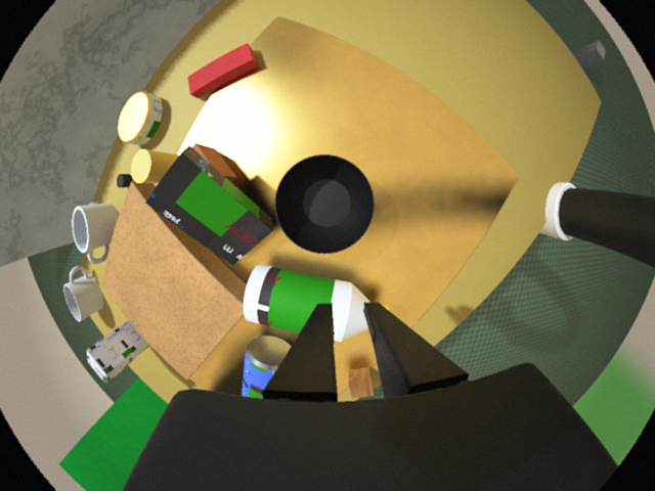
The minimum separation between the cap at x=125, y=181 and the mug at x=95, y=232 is 5.3 centimetres.
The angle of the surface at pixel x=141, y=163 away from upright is 90 deg.
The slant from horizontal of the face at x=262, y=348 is 90 deg.
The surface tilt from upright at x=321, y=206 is 90 deg.
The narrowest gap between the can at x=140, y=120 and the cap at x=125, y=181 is 5.0 centimetres.
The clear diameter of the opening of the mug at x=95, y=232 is 7.0 centimetres.
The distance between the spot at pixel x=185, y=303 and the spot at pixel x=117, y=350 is 19.7 centimetres.
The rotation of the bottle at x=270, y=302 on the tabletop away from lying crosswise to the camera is 10 deg.
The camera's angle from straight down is 13 deg.
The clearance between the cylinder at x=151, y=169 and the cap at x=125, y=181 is 8.9 centimetres.
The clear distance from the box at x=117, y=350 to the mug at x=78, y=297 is 12.6 centimetres.
